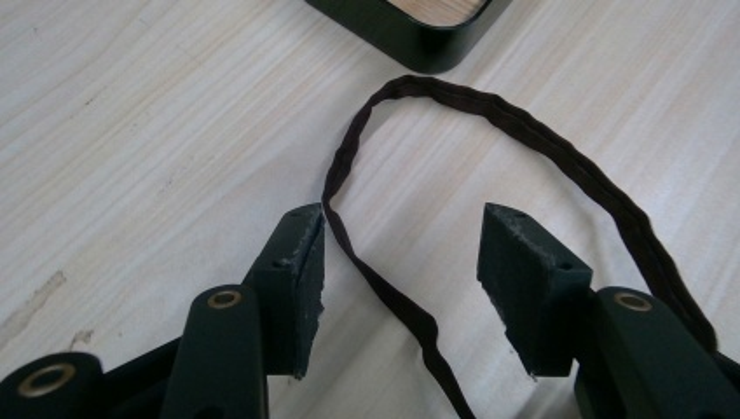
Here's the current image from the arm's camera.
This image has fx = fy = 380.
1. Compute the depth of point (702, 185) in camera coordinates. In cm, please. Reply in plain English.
Roughly 16.2 cm.
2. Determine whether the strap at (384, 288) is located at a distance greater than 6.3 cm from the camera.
Yes.
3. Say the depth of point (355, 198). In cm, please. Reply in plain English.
15.9 cm from the camera.
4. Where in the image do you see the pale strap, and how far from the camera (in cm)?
I can't tell, because I don't see any pale strap.
